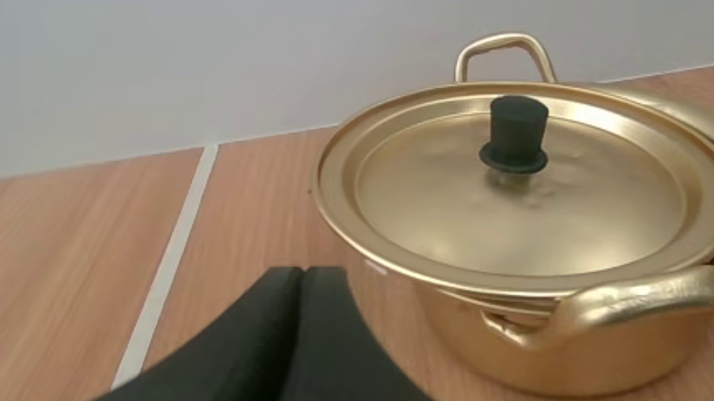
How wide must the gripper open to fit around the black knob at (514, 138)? 2.1 centimeters.
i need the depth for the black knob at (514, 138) 25.8 centimeters.
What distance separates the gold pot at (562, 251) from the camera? 22.6 centimeters.
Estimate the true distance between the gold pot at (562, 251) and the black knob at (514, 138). 5.1 centimeters.
